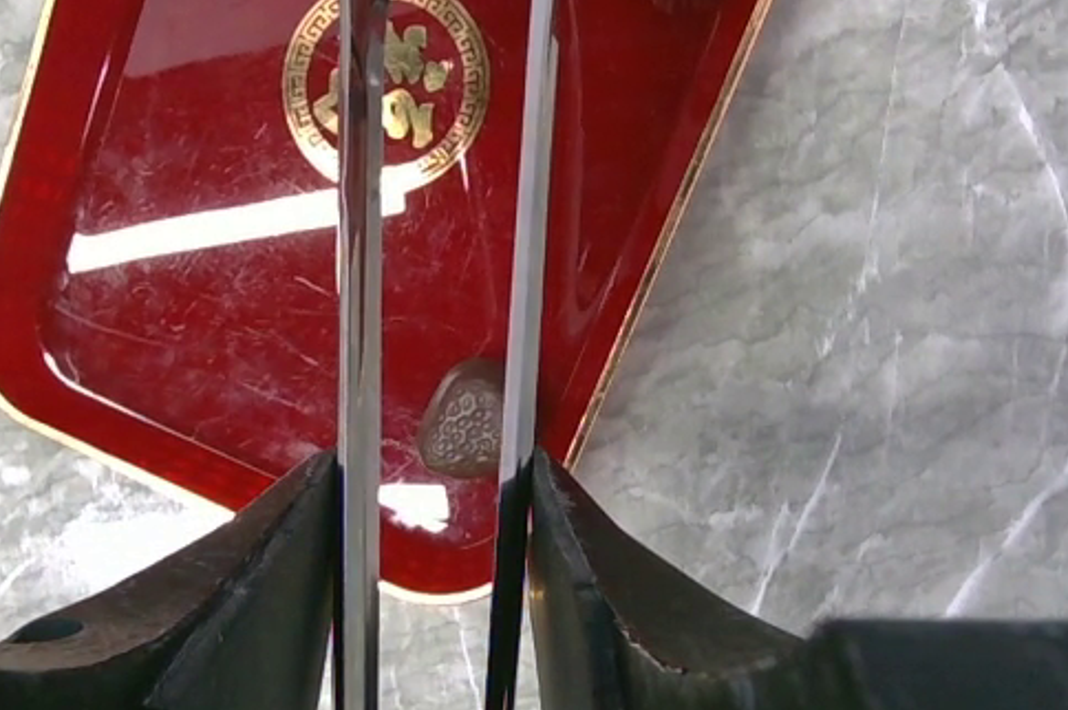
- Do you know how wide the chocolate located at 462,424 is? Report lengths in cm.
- 2.0 cm
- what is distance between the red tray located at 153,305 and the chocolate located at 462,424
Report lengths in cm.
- 9.7 cm
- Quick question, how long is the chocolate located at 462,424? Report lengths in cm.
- 2.9 cm
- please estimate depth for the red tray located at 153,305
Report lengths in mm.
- 245 mm
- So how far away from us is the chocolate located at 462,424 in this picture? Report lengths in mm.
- 217 mm
